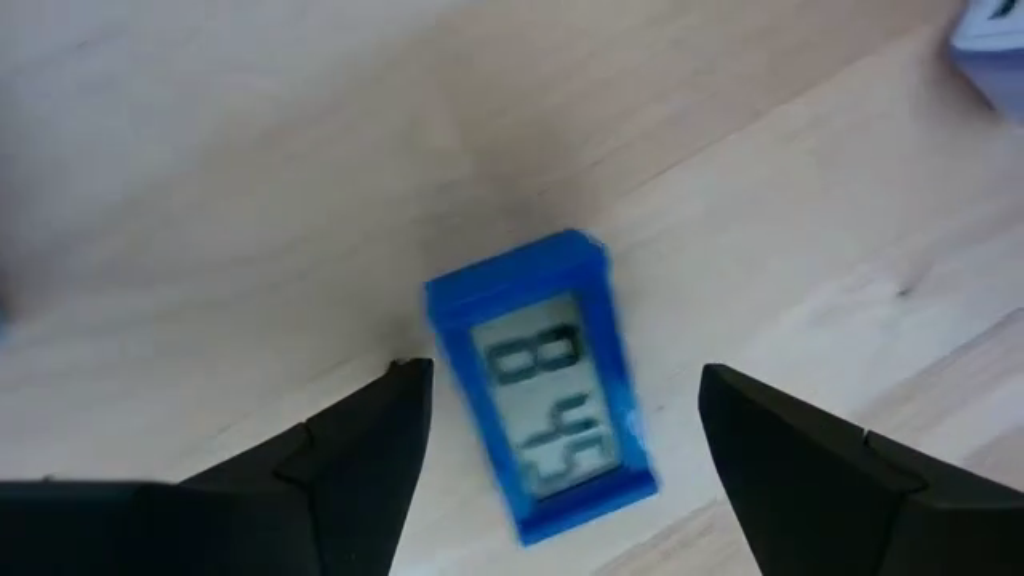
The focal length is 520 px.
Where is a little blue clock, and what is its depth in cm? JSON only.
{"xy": [544, 381], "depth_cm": 10.9}
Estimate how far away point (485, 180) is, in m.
0.10
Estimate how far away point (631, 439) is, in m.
0.12
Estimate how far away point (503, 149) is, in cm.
10.1
